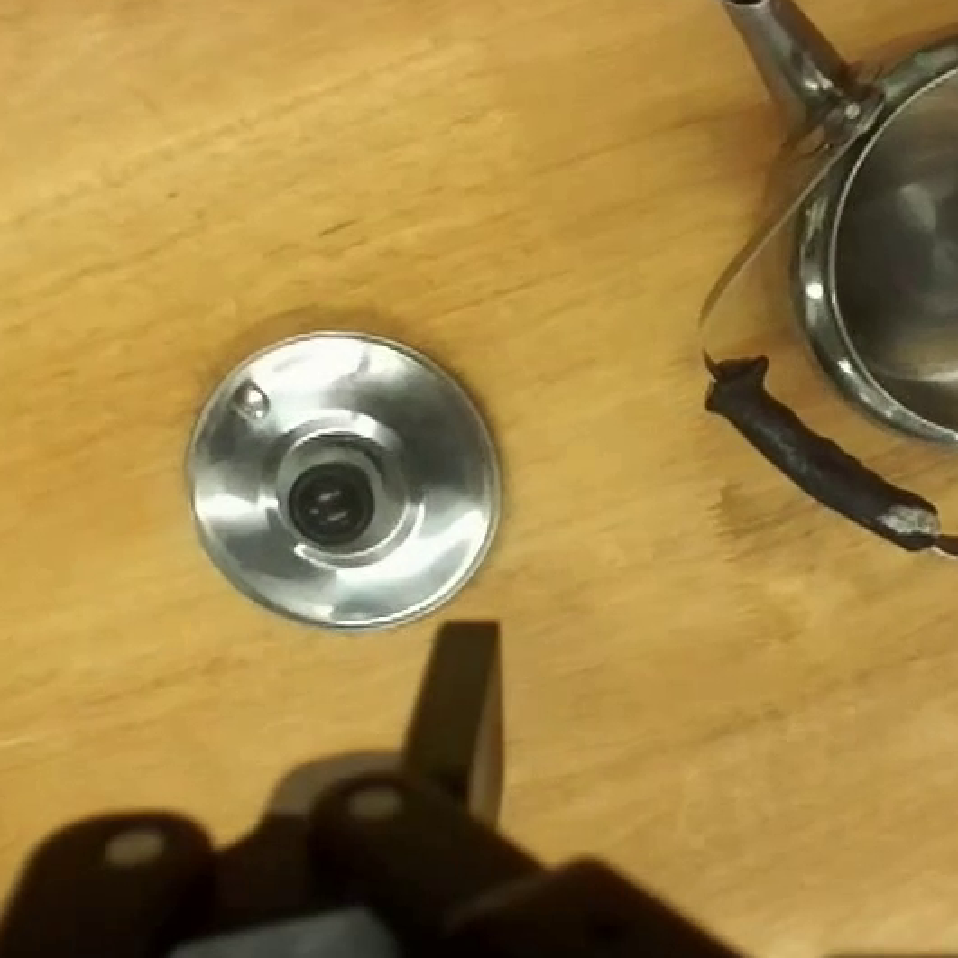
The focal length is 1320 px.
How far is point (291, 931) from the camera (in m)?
0.109
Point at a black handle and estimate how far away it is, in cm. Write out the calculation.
Location: (812, 460)
Edges: (712, 363), (929, 547)
Apparent size = √((929 - 712)² + (547 - 363)²) = 285 px
Real size ≈ 8.0 cm
Depth = focal length · real size / apparent size = 1320 · 8.0 / 285 = 37.1 cm
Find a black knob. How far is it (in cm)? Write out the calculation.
Location: (331, 497)
Edges: (285, 504), (374, 504)
Apparent size = 374 - 285 = 89 px
Real size ≈ 2.6 cm
Depth = focal length · real size / apparent size = 1320 · 2.6 / 89 = 38.6 cm
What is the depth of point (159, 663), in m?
0.429
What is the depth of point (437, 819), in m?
0.112
